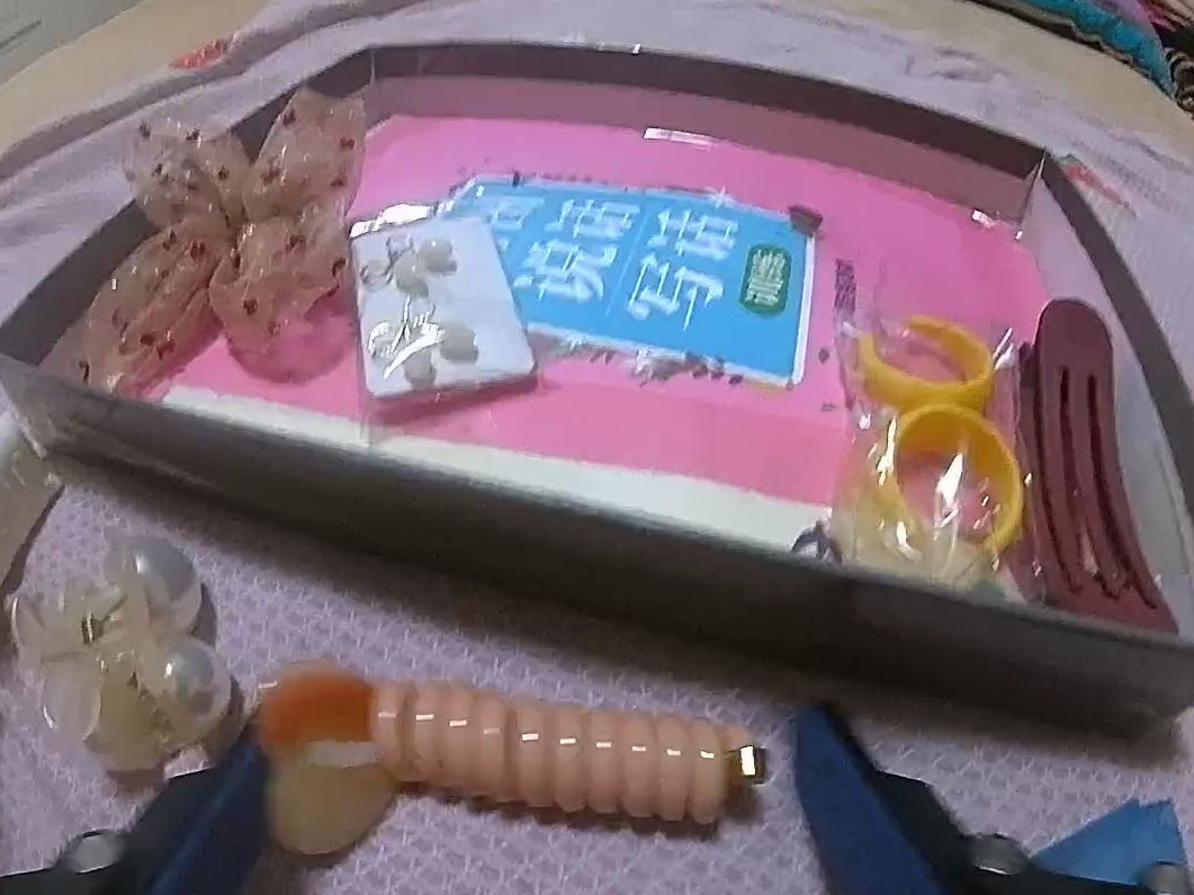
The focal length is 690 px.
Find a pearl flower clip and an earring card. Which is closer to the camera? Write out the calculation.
Pearl flower clip: at (136, 667), depth ≈ 10.6 cm
Earring card: at (440, 318), depth ≈ 16.5 cm
Compare the depths: 10.6 < 16.5
Closer to the camera: pearl flower clip
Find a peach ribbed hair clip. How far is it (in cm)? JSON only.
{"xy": [553, 757], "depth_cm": 10.1}
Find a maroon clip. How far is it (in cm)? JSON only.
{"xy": [1087, 475], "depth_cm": 12.6}
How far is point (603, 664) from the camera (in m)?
0.122
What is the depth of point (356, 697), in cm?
10.8
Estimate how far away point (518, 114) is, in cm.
26.5
